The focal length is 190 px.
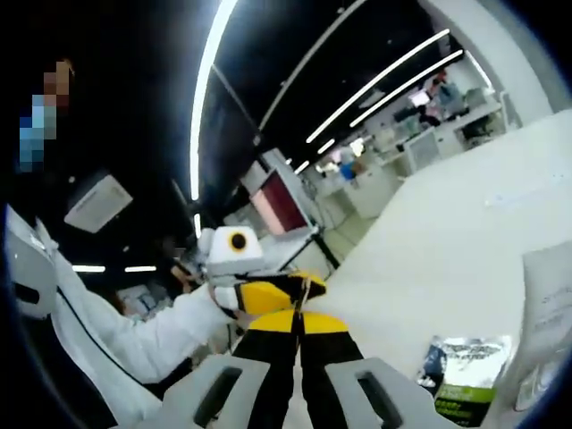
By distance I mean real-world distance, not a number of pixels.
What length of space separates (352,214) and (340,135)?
2.234 meters

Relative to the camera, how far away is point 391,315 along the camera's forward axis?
0.891 ft

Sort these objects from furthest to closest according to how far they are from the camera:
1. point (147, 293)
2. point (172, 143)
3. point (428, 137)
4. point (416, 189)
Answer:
point (147, 293), point (172, 143), point (428, 137), point (416, 189)

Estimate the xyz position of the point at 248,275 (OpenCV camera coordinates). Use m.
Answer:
(-0.064, 0.068, 0.233)

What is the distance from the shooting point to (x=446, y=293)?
0.217m

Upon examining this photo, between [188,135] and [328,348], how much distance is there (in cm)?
286.3

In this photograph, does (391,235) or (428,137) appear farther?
(428,137)

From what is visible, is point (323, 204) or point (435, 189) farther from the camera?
point (323, 204)

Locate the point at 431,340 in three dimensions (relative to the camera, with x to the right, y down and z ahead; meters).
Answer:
(0.181, 0.160, 0.170)

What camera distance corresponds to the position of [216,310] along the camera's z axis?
263 millimetres

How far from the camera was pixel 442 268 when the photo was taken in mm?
268

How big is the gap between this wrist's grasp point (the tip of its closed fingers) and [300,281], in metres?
0.055

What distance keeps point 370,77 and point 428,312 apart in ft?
16.251

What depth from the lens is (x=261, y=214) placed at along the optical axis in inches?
34.88

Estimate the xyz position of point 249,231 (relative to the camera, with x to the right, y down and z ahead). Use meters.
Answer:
(-0.066, 0.012, 0.255)

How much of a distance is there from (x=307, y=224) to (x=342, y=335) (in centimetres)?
54.8

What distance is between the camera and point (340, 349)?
6.4cm

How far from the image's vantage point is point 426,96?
274.2cm

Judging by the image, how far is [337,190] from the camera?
369.2 centimetres

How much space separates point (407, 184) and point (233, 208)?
4.701 m

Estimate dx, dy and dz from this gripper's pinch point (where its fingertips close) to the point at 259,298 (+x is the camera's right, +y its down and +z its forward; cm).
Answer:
(-4.2, 0.5, 1.4)

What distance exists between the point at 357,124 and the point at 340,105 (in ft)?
2.133

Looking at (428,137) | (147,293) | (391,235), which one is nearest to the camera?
(391,235)

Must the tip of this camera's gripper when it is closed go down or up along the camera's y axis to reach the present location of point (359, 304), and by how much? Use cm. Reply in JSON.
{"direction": "down", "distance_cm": 11.6}

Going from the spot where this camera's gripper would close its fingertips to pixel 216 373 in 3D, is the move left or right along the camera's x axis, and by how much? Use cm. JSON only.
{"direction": "left", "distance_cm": 3.9}

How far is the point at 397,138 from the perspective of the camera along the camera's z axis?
3.510 metres
